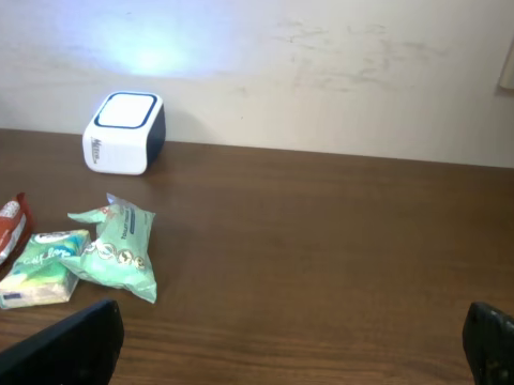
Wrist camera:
Question: How far are the pincers' tips from the green packet near (112, 265)?
Answer: 10.0 inches

